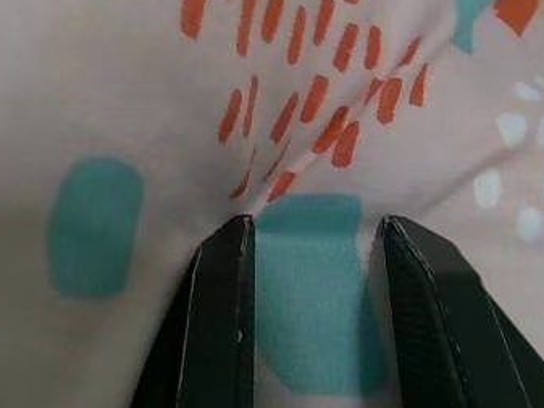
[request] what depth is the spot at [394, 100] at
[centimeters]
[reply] 11.9 centimeters
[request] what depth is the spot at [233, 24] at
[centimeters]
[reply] 8.4 centimeters
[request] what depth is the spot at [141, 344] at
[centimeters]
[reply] 8.2 centimeters
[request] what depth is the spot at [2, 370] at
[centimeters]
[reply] 7.0 centimeters
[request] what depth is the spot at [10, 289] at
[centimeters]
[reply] 6.9 centimeters
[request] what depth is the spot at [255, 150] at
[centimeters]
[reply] 10.1 centimeters
